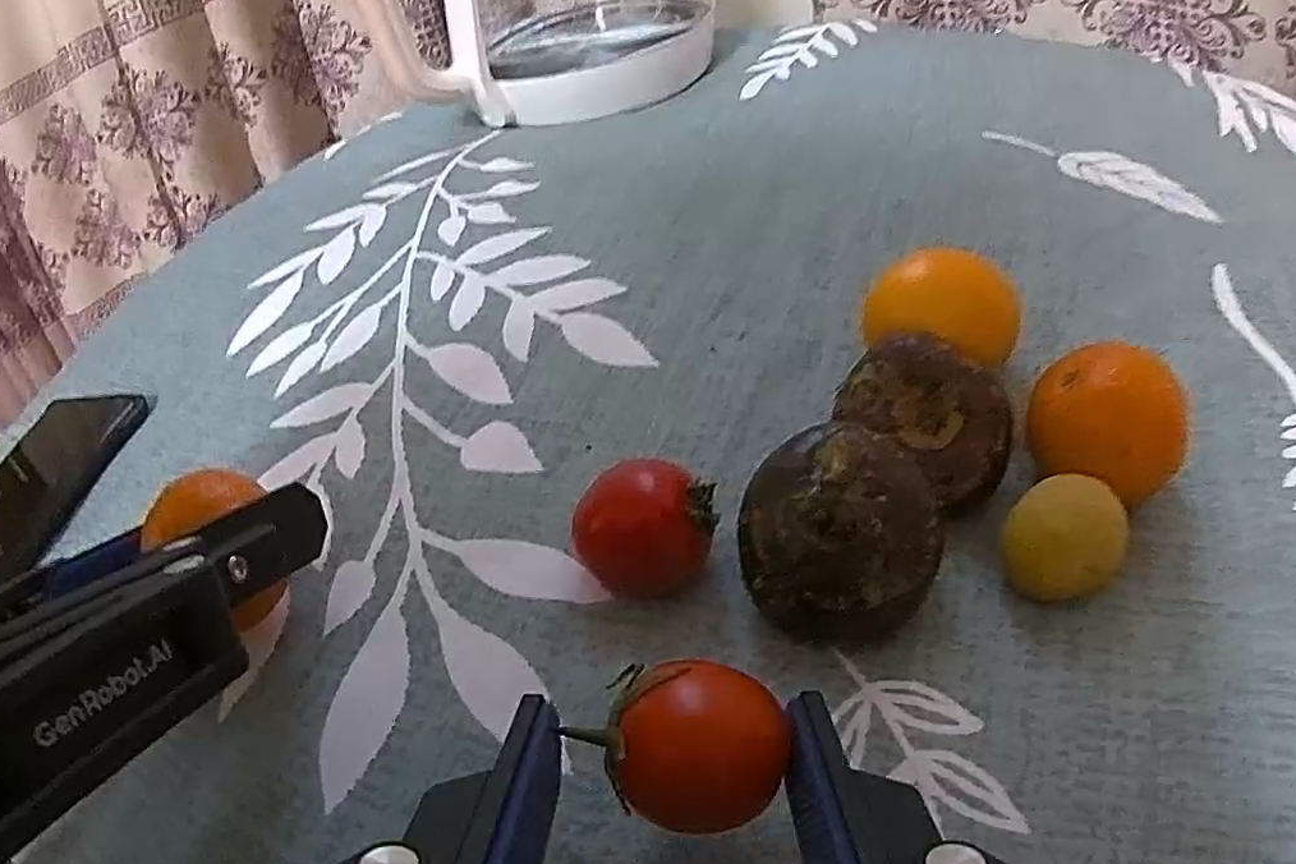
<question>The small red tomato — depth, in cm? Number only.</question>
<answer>10.7</answer>
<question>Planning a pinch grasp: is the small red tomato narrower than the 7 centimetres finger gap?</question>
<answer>Yes</answer>
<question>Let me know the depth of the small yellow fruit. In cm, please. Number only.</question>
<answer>14.2</answer>
